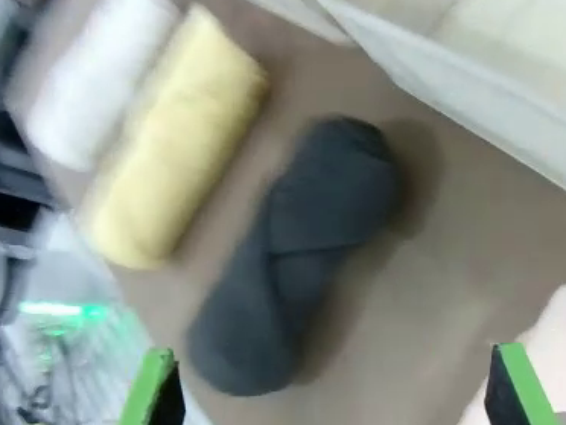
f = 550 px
Someone directly behind the camera, looking where it looks, wants to face the yellow towel at pixel [189, 121]. Should they turn right or left?
=> Left.
Facing the lens head-on, would the yellow towel at pixel [189, 121] be off to your right or left?
=> Right.
